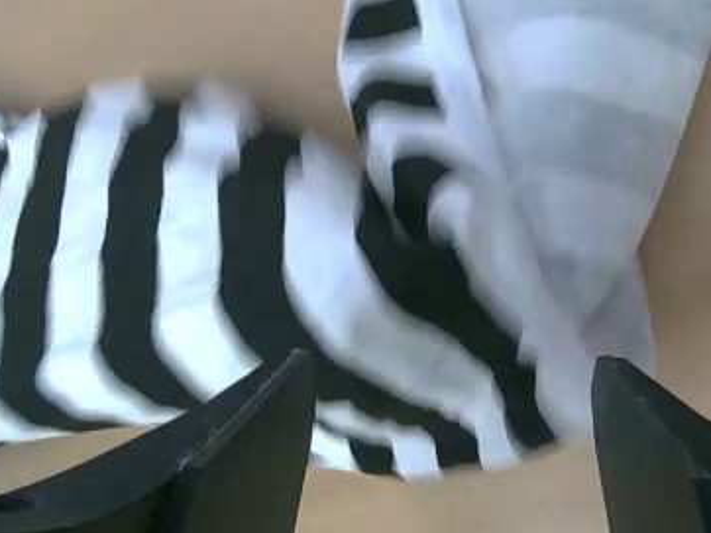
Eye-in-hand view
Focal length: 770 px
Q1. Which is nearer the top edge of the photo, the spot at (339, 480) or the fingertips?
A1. the fingertips

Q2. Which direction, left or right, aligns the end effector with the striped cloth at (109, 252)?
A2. left

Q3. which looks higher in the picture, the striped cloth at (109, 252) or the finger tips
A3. the striped cloth at (109, 252)

